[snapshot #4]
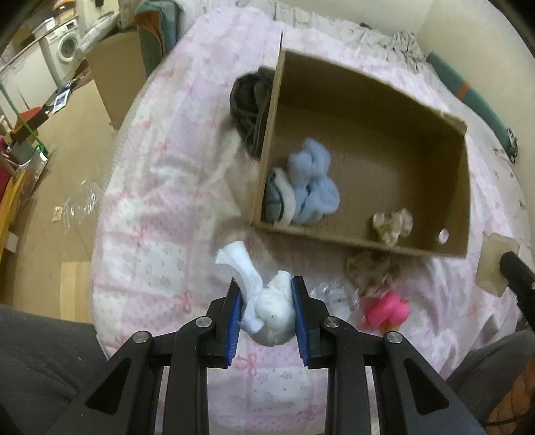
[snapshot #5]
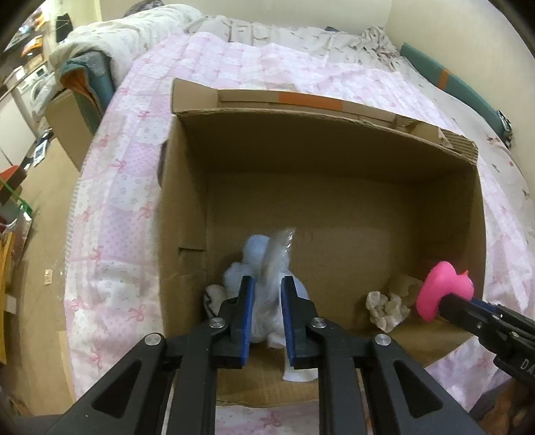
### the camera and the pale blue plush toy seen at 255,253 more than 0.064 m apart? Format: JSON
{"estimate": true}

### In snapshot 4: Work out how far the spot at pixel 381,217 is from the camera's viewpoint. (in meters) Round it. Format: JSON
{"estimate_m": 0.26}

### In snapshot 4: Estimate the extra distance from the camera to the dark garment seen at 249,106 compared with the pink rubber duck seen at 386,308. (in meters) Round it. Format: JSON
{"estimate_m": 0.10}

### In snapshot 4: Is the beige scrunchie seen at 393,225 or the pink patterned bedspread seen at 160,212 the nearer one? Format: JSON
{"estimate": "pink patterned bedspread"}

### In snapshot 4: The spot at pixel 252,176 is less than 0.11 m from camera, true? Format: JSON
{"estimate": false}

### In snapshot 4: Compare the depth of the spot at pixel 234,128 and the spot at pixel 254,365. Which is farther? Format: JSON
{"estimate": "spot at pixel 234,128"}

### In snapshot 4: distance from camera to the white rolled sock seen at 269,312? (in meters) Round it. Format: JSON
{"estimate_m": 0.09}

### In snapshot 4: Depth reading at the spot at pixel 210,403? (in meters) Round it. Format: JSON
{"estimate_m": 0.13}

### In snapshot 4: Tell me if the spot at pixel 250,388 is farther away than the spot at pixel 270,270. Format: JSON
{"estimate": false}

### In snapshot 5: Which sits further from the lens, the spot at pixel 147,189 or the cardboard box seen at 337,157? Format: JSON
{"estimate": "spot at pixel 147,189"}

